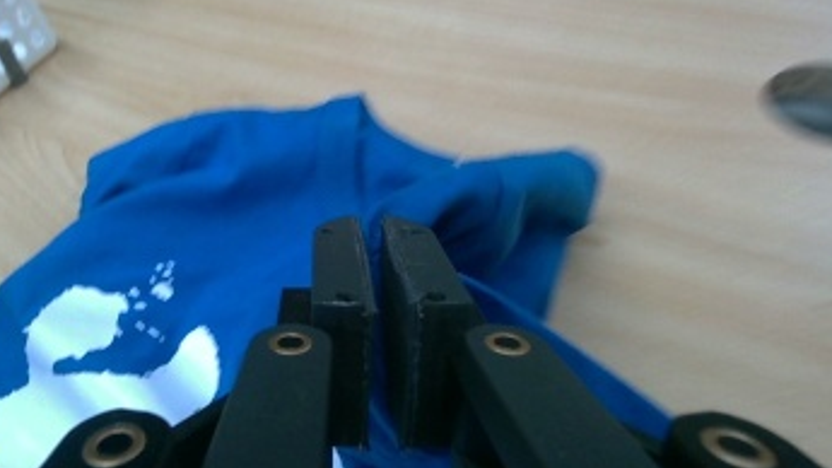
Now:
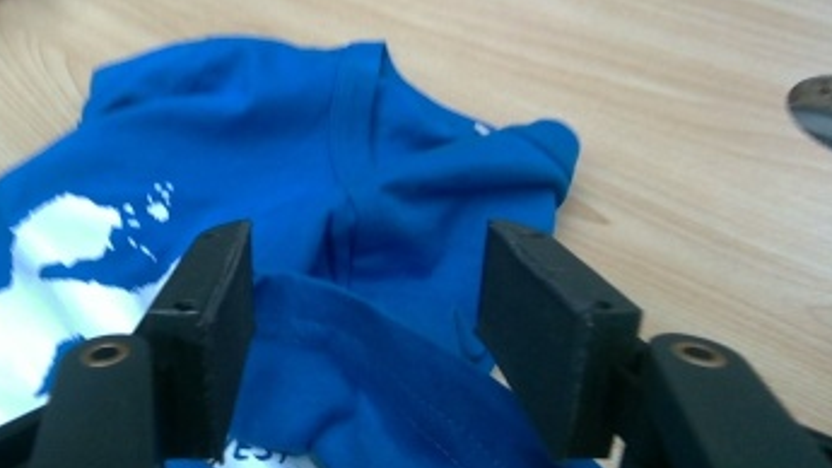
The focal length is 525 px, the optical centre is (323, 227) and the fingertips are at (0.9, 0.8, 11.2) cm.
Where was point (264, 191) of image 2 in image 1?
[261, 256]
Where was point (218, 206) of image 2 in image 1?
[220, 277]
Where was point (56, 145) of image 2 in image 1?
[59, 238]
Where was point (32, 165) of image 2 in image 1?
[37, 260]
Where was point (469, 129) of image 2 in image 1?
[446, 165]
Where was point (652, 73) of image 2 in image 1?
[625, 87]
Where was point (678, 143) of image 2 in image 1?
[662, 153]
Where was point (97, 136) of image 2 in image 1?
[97, 225]
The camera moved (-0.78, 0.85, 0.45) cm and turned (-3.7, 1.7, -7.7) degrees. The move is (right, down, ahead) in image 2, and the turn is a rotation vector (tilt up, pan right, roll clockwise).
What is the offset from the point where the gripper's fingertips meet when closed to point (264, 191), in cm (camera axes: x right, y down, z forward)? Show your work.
In image 1: (261, 256)
Lens distortion: small
With the camera's turn undone = (261, 256) rotated by (3.7, -1.7, 7.7) degrees = (244, 213)
Disparity in y = 213 − 191 = 22 px
Pixels from centre = 213 − 227 = -14 px
Depth = (focal length × move down − pixels from centre × move ahead) ÷ disparity = (525 × 0.85 − (-14) × 0.45) ÷ 22 = (446.25 − (-6.3)) ÷ 22 = 452.55 ÷ 22 = 20.6 cm
Right of the camera = (x − centre x) × depth ÷ focal length = (264 − 323) × 20.6 ÷ 525 = -2.3 cm
Down from the camera = (y − centre y) × depth ÷ focal length = (191 − 227) × 20.6 ÷ 525 = -1.4 cm
Offset = (right, down, depth) − fingertips = (-2.3, -1.4, 20.6) − (0.9, 0.8, 11.2) = (-3.2, -2.2, 9.4) cm
Is that point where the fingertips would close? no
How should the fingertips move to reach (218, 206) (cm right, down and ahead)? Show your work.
In image 1: (220, 277)
Lens distortion: small
With the camera's turn undone = (220, 277) rotated by (3.7, -1.7, 7.7) degrees = (201, 228)
Disparity in y = 228 − 206 = 22 px
Pixels from centre = 228 − 227 = 1 px
Depth = (focal length × move down − pixels from centre × move ahead) ÷ disparity = (525 × 0.85 − 1 × 0.45) ÷ 22 = (446.25 − 0.45) ÷ 22 = 445.8 ÷ 22 = 20.3 cm
Right of the camera = (x − centre x) × depth ÷ focal length = (218 − 323) × 20.3 ÷ 525 = -4.1 cm
Down from the camera = (y − centre y) × depth ÷ focal length = (206 − 227) × 20.3 ÷ 525 = -0.8 cm
Offset = (right, down, depth) − fingertips = (-4.1, -0.8, 20.3) − (0.9, 0.8, 11.2) = (-5.0, -1.6, 9.1) cm
Is that point where the fingertips would close? no
